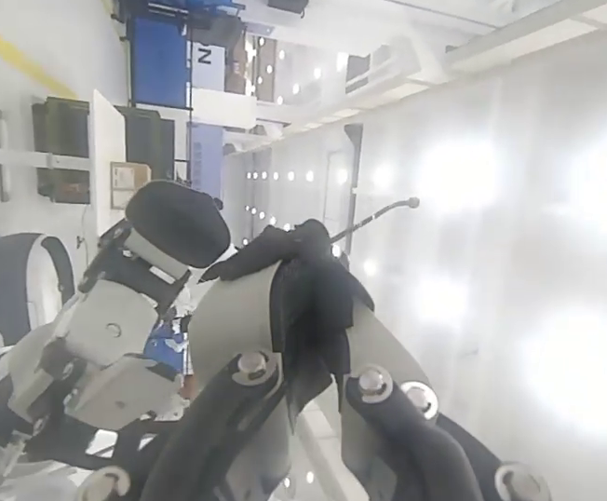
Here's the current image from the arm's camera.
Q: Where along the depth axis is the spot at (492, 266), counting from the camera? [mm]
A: 5053 millimetres
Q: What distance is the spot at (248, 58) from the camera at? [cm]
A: 716.4 centimetres
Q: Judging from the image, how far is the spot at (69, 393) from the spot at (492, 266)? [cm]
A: 545.8 centimetres
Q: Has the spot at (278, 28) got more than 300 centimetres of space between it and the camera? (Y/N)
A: Y
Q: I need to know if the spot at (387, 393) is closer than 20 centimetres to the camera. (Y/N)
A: Y
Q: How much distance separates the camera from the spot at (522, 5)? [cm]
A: 523.5 centimetres
